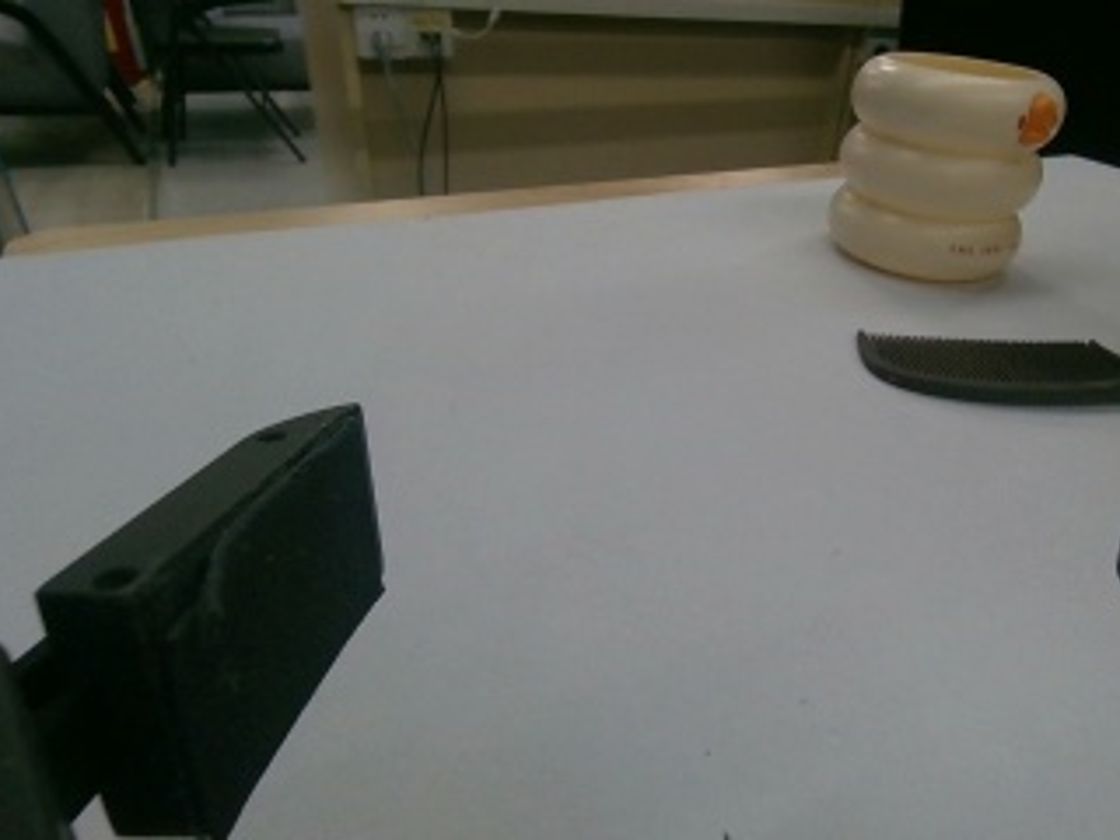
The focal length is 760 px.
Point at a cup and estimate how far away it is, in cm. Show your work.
Location: (960, 113)
Edge pixels: (841, 148), (1037, 185)
Apparent size = √((1037 − 841)² + (185 − 148)²) = 199 px
True size ≈ 9.8 cm
Depth = focal length × true size / apparent size = 760 × 9.8 / 199 = 37.4 cm
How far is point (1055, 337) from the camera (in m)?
0.352
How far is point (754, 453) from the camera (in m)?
0.251
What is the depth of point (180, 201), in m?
2.437
